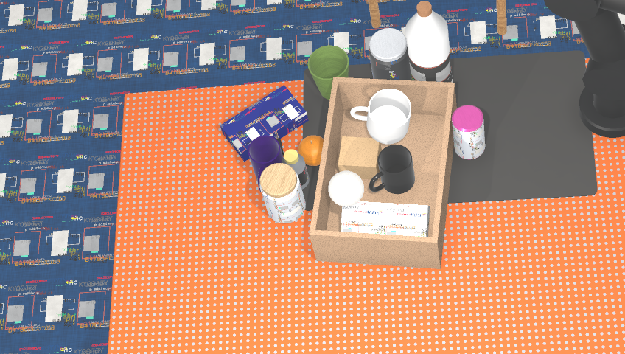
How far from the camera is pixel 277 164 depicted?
3.153 metres

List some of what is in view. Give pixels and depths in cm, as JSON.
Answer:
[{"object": "bottle", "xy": [428, 46], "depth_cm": 312.2}, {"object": "jar", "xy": [389, 55], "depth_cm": 323.0}]

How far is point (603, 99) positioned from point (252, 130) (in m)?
0.754

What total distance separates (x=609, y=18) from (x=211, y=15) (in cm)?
196.7

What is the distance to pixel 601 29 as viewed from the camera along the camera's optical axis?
296.2 cm

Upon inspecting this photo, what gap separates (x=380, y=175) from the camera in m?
3.167

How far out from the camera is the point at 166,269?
3.210 m

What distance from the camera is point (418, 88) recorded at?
10.569ft

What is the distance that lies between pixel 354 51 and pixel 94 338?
1158 millimetres

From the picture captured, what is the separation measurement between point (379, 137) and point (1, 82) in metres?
1.852

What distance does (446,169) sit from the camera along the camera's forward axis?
3126mm

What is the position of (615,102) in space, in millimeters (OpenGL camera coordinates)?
(630, 155, -3155)

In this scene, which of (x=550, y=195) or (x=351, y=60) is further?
(x=351, y=60)

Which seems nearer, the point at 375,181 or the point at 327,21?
the point at 375,181

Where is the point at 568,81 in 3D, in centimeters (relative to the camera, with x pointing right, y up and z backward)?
(55.9, 20.8, -331.0)

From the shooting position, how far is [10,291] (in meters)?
4.309

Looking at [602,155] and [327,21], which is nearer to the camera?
[602,155]

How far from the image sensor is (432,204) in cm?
320.0
